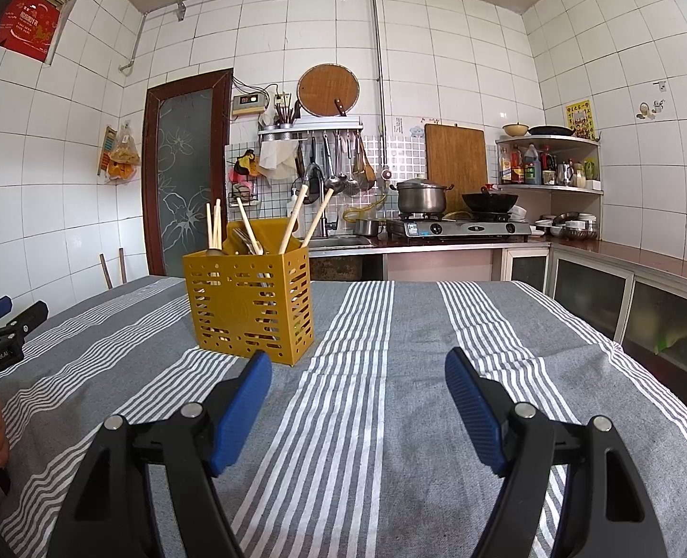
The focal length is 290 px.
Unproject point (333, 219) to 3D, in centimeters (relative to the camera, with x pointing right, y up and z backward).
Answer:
(-5.7, 32.8, -161.1)

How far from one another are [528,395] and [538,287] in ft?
4.44

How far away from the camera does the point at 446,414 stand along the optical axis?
22.0cm

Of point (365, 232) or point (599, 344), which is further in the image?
point (365, 232)

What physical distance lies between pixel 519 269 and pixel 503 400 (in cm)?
142.8

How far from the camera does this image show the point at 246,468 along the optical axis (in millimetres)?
174

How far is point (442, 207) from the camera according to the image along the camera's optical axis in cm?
132.2

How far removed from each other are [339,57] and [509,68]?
129.6 centimetres

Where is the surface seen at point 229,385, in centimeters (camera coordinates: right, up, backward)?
(-3.7, -3.5, -8.6)

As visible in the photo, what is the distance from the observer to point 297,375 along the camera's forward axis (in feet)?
0.99

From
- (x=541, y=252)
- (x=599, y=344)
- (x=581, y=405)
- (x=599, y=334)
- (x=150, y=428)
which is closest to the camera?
(x=150, y=428)

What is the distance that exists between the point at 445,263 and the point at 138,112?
2133 millimetres

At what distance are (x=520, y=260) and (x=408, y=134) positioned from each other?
987 millimetres

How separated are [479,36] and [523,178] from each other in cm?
116.4

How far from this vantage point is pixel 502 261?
122.9 centimetres

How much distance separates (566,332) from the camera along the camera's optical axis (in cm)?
31.1

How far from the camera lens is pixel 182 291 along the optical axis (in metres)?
0.61

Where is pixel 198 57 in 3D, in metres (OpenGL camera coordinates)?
(-0.984, 1.447, -1.340)

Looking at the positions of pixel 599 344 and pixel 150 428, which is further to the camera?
pixel 599 344

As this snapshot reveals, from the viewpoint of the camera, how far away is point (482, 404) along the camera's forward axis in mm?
75

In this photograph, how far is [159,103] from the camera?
4.598 feet

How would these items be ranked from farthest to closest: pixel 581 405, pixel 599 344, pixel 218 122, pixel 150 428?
pixel 218 122 → pixel 599 344 → pixel 581 405 → pixel 150 428

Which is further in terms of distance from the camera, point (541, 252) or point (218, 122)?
point (218, 122)
